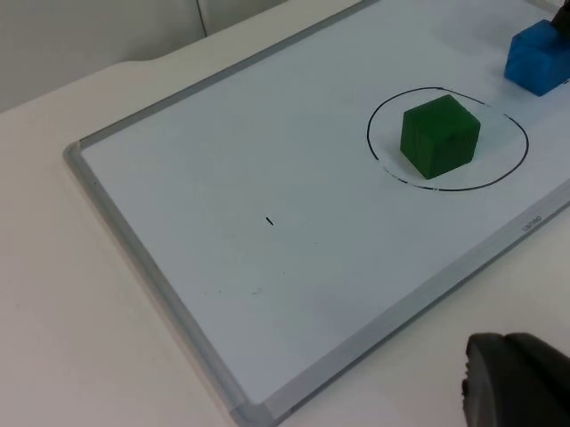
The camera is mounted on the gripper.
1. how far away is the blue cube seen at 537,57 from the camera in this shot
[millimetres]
About 557 millimetres from the camera.
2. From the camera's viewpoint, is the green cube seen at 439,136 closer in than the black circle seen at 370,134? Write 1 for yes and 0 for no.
1
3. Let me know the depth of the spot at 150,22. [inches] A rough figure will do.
28 inches or so.
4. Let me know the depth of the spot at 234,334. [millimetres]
434 millimetres from the camera.
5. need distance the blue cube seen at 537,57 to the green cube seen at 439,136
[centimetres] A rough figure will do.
Looks like 17 centimetres.
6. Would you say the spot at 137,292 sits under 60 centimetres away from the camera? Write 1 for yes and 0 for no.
1
